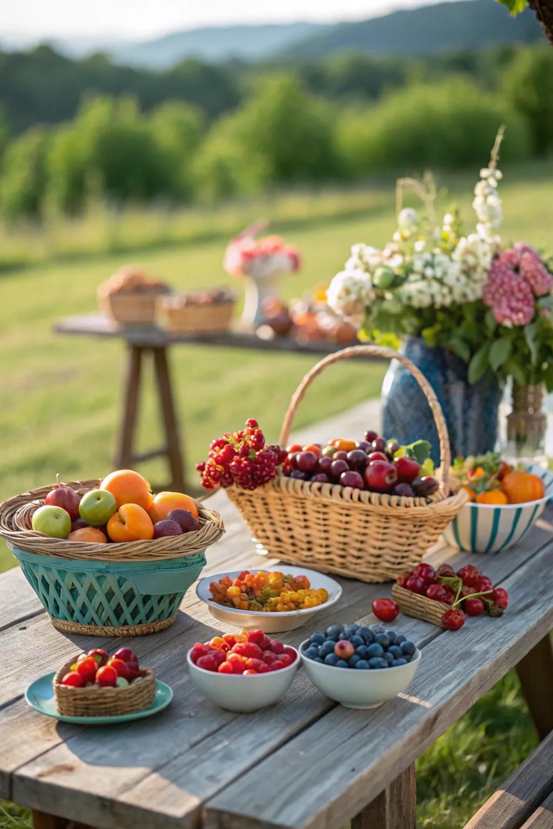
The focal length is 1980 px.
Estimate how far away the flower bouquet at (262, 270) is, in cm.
486.6
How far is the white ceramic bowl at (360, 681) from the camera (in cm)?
226.5
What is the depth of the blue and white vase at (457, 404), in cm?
308.1
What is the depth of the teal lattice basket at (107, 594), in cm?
244.6
